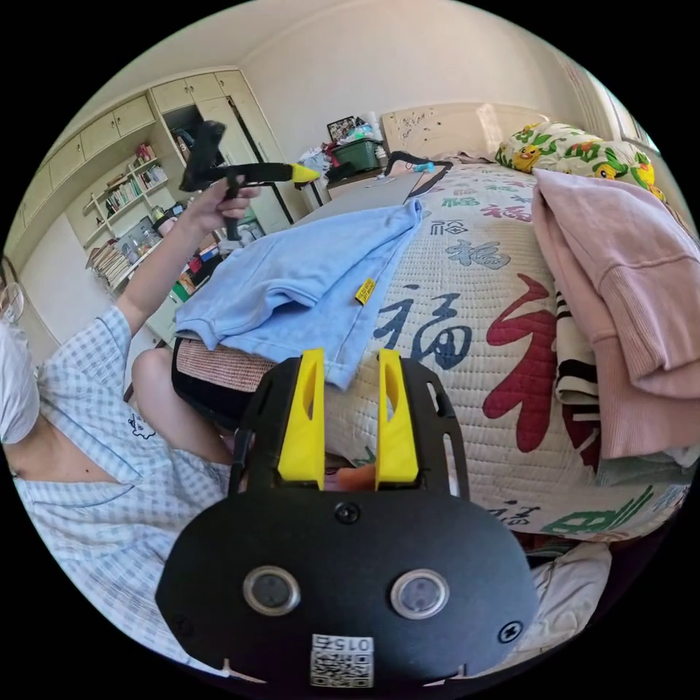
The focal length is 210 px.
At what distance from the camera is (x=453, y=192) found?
1.416ft

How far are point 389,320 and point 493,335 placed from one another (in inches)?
3.71

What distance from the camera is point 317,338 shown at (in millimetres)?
196

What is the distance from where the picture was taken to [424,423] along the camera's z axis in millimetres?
74

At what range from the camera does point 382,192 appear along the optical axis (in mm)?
630

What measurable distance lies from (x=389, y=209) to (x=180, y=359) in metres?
0.512

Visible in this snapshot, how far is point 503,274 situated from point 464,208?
26.5 cm

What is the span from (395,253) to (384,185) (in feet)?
2.733

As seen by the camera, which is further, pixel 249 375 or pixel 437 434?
pixel 249 375

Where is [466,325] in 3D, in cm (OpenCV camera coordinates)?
(10.1, -2.5, 16.1)

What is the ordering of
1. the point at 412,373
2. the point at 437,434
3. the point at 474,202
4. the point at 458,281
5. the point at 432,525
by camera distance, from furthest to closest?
1. the point at 474,202
2. the point at 458,281
3. the point at 412,373
4. the point at 437,434
5. the point at 432,525

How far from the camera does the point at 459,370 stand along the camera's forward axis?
145 millimetres

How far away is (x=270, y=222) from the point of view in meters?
2.067

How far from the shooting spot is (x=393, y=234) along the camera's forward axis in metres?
0.284

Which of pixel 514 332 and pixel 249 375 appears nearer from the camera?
pixel 514 332

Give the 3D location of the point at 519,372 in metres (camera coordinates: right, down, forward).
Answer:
(0.125, 0.013, 0.121)

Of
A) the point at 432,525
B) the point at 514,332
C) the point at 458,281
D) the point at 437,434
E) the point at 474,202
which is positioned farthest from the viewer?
the point at 474,202

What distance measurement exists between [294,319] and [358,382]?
10.8cm

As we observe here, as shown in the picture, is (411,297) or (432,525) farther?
(411,297)

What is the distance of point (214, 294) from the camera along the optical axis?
0.367 m

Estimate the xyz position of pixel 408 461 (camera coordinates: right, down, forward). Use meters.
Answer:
(0.020, 0.036, 0.062)

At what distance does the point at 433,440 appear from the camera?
0.068 m

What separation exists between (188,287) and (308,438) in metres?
2.466
